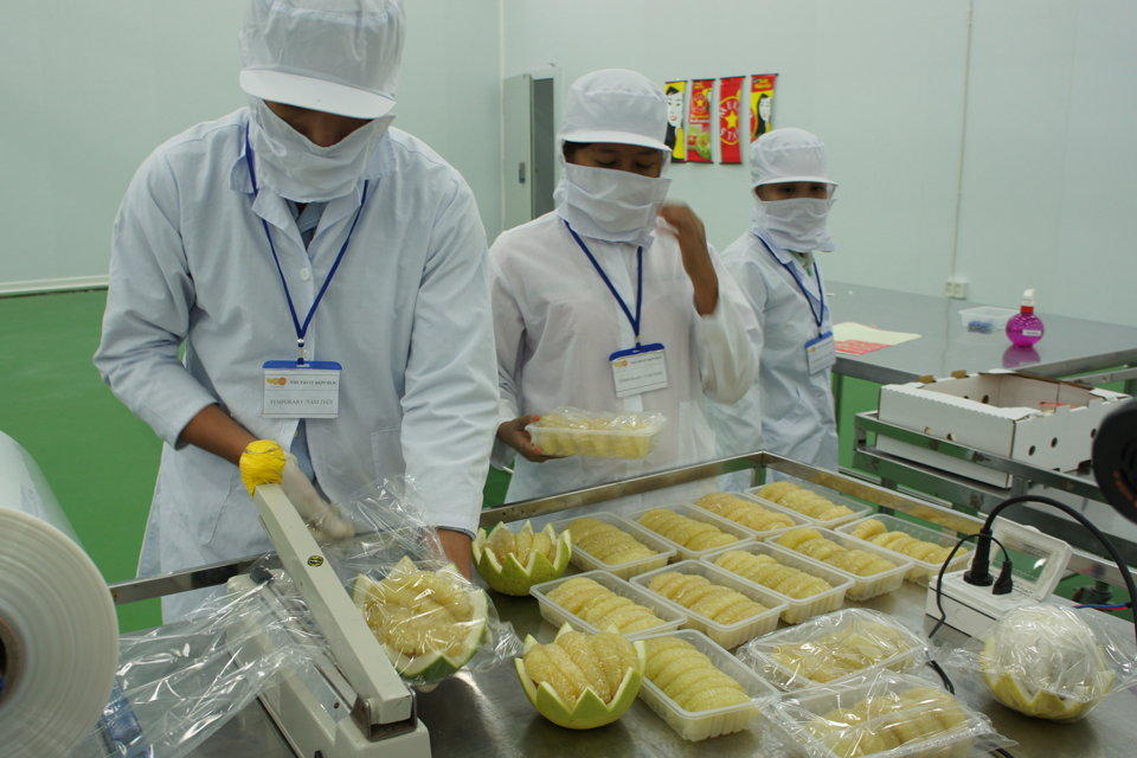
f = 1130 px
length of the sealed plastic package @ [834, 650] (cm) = 18.2
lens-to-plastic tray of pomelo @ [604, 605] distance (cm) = 119.6
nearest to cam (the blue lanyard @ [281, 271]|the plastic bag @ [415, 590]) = plastic bag
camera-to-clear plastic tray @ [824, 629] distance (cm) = 117.7
